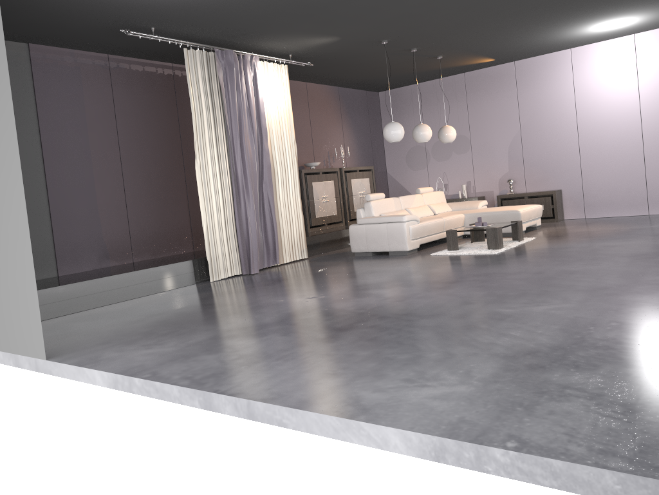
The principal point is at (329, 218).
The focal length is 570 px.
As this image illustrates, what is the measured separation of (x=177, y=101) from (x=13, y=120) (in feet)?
14.6

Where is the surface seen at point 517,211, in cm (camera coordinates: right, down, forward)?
(278, -12, 841)

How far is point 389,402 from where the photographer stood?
2.47 meters

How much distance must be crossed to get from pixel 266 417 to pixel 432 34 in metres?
6.70

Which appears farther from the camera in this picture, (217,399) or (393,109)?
(393,109)

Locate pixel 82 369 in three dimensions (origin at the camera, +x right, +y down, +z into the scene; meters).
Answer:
(-1.56, 0.95, 3.61)

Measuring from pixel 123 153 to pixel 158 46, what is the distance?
144 centimetres

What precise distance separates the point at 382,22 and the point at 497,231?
2990 mm

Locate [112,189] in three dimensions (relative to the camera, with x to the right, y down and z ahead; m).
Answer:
(-2.76, -0.38, 7.27)

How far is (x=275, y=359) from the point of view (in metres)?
3.31

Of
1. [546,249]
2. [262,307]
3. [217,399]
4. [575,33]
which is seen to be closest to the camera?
[217,399]

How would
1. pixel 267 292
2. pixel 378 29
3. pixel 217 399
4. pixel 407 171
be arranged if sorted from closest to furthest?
pixel 217 399 < pixel 267 292 < pixel 378 29 < pixel 407 171

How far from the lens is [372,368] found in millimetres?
2954

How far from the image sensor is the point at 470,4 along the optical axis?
687 centimetres

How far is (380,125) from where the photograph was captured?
40.8 feet

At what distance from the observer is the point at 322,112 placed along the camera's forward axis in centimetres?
1081

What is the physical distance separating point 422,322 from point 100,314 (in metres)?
3.28

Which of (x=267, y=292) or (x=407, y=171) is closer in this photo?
(x=267, y=292)

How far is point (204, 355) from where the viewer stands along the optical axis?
3.58 meters

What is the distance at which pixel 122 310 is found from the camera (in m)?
5.61

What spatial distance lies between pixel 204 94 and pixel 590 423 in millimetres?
6004

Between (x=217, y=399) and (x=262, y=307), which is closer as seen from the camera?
(x=217, y=399)

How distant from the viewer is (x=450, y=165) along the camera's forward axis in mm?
11588
